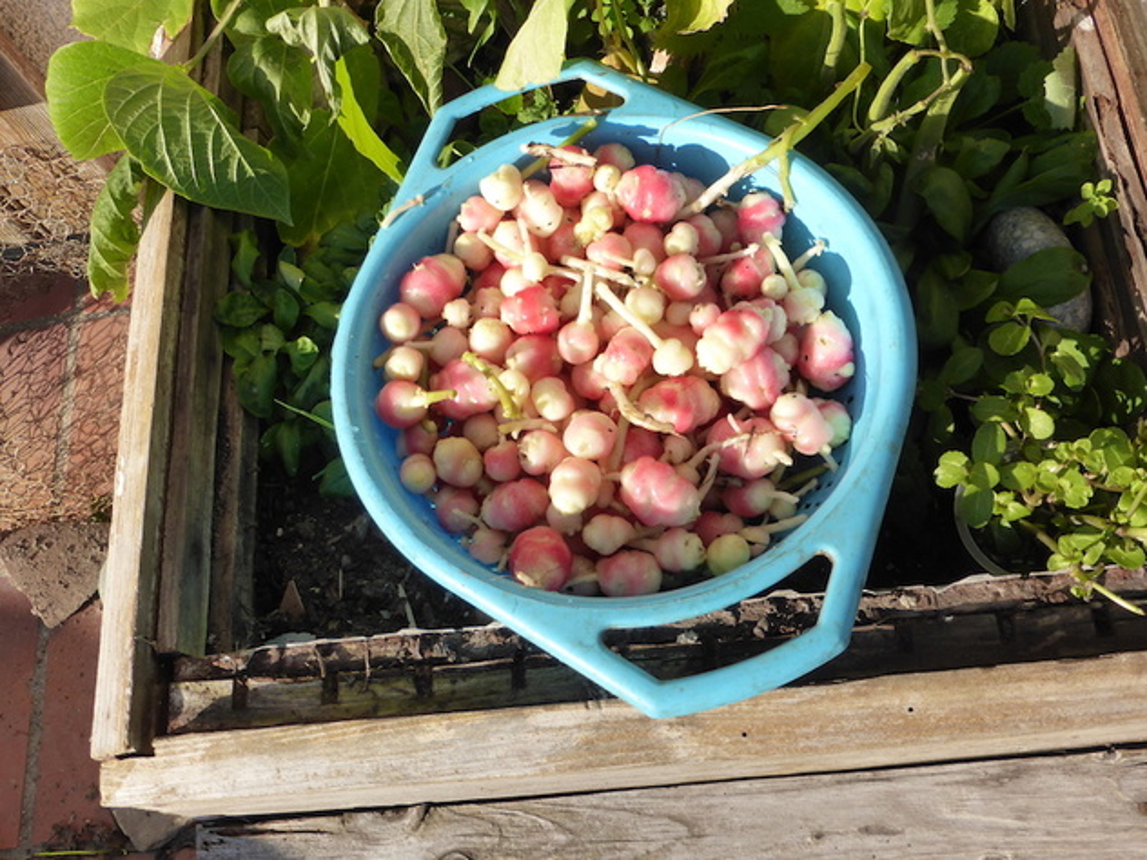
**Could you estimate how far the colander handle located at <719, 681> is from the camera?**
about 0.682 m

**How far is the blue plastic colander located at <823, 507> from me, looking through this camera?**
about 0.710 m

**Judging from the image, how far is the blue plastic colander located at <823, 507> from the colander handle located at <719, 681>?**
about 0.098 m

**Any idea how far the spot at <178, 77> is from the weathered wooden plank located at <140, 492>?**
about 0.236 m

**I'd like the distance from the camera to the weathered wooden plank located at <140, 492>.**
about 0.794 m

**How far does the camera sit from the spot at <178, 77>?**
about 0.840 m

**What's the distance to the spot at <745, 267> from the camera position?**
about 0.774 m

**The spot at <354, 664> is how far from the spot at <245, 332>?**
about 0.221 m

